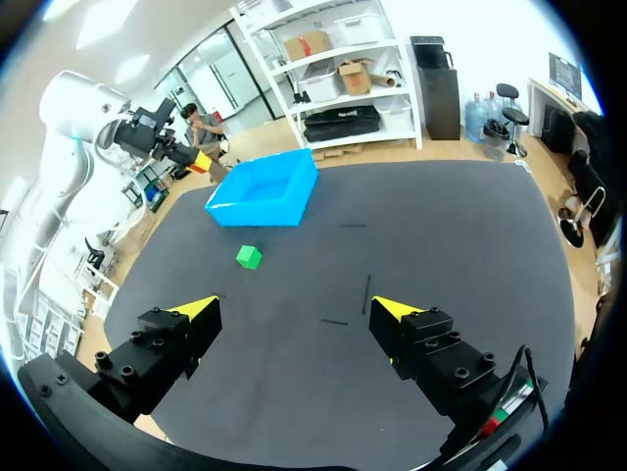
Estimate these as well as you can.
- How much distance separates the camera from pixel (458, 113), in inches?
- Along the camera's viewing axis, pixel (458, 113) is 46.3 in out.
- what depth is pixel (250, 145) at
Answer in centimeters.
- The depth of pixel (250, 145) is 292.0 cm.
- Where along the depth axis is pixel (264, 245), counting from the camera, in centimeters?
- The camera sees pixel (264, 245) at a depth of 39.5 cm.
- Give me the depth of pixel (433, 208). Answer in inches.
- Relative to the camera, pixel (433, 208) sits at a depth of 11.7 in.
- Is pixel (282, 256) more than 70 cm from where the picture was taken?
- No
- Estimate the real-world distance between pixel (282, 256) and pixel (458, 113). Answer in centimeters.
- Measured point to point, pixel (282, 256) and pixel (458, 113) are 189.3 cm apart.
